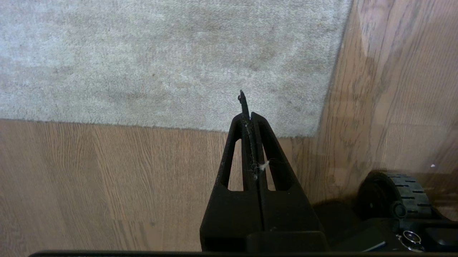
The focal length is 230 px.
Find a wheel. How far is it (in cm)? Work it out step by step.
Pixel: (391, 195)
Opposite edges: (358, 195), (425, 194)
Size in the image = sqrt((425 - 358)^2 + (195 - 194)^2) = 67 px
Real size: about 13.7 cm
Depth = focal length * real size / size in the image = 230 * 13.7 / 67 = 47.0 cm
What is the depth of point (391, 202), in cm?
43.4
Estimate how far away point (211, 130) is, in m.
0.484
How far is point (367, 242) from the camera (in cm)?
34.3
